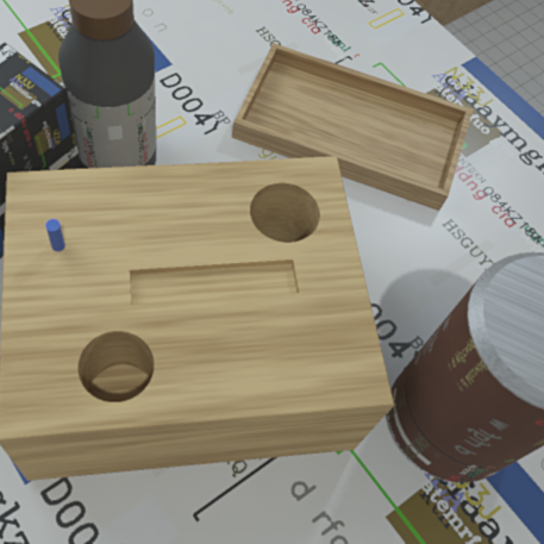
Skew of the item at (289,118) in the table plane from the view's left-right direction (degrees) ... 20
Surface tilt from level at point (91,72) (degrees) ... 65
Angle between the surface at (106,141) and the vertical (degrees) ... 0
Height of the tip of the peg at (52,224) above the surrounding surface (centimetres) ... 1.8
